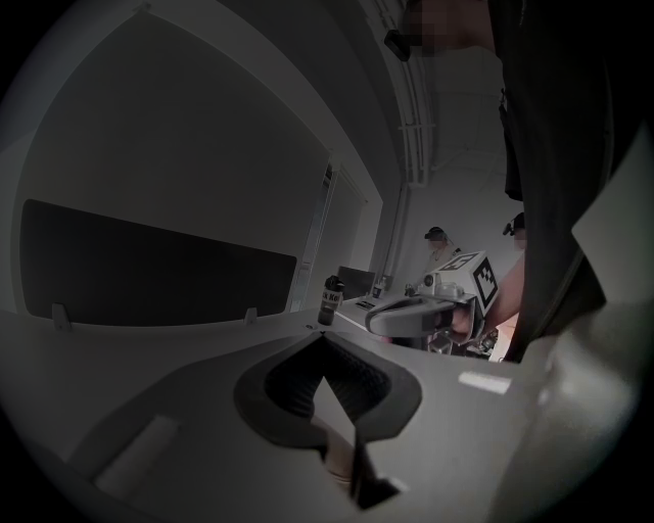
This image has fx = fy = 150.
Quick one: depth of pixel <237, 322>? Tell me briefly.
I'd say 44.2 cm.
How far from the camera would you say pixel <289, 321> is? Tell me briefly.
Depth: 58.9 cm.
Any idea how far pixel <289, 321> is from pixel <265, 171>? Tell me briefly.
The distance is about 64.9 cm.
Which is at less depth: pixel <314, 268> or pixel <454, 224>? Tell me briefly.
Going with pixel <314, 268>.
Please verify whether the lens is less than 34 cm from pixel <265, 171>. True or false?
false
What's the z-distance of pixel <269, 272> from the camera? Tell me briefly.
50.0 cm from the camera.
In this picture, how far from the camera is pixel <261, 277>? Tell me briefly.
47.6 cm.
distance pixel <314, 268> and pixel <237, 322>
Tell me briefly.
Estimated: 72.5 cm.
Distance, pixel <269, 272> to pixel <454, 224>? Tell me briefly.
Approximately 326.8 cm.
